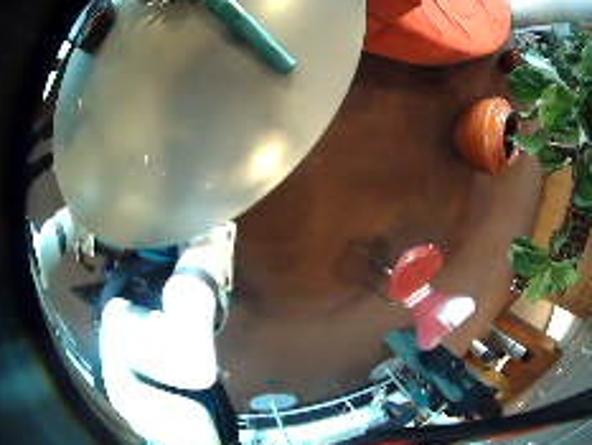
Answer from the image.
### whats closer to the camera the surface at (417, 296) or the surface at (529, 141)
the surface at (529, 141)

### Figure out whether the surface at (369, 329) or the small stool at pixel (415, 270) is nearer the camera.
the small stool at pixel (415, 270)

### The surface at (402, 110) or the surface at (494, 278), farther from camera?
the surface at (494, 278)

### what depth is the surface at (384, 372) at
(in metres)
2.300 metres

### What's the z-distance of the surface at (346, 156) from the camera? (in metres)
1.126 metres

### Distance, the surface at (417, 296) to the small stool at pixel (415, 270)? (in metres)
0.237 metres

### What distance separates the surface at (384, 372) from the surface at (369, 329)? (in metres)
1.346 metres

